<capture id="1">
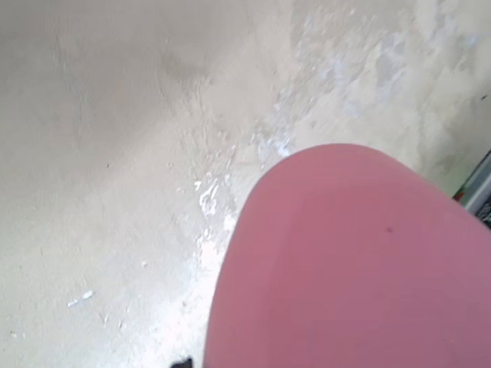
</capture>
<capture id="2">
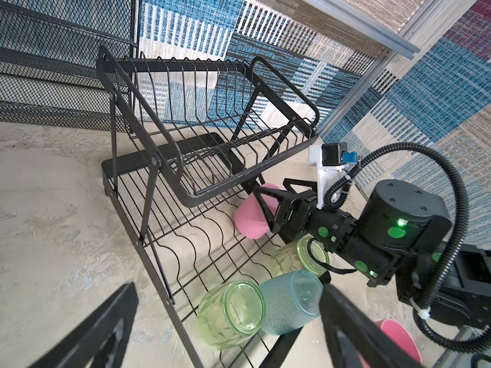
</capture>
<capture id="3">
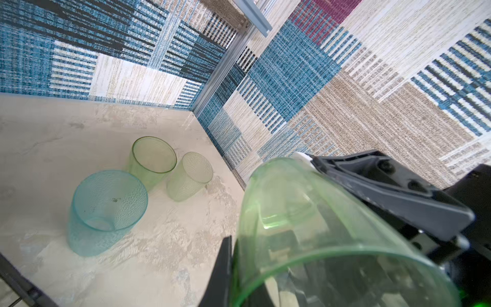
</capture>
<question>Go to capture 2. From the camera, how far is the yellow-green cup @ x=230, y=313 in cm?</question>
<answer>about 26.6 cm</answer>
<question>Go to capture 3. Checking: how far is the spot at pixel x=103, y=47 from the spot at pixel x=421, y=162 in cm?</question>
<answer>about 74.7 cm</answer>
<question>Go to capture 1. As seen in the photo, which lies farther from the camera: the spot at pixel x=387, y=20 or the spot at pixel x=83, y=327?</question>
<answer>the spot at pixel x=387, y=20</answer>
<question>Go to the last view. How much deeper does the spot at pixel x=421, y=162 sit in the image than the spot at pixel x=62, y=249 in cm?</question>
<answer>about 14.3 cm</answer>
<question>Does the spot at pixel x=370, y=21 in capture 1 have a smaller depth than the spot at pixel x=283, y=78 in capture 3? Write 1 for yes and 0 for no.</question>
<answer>1</answer>
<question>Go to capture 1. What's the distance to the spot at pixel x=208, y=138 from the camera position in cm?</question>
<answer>about 28.7 cm</answer>
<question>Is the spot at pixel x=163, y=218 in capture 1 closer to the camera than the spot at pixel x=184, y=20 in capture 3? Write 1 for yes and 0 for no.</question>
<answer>1</answer>
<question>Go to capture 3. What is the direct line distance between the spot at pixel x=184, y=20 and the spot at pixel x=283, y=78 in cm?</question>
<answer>about 31.1 cm</answer>
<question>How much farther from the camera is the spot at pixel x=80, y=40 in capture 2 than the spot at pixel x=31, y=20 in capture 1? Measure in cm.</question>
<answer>10.2 cm</answer>
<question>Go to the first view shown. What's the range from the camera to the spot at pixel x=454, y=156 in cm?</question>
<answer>about 34.7 cm</answer>
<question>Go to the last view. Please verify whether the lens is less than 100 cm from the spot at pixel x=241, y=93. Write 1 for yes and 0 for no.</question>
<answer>1</answer>
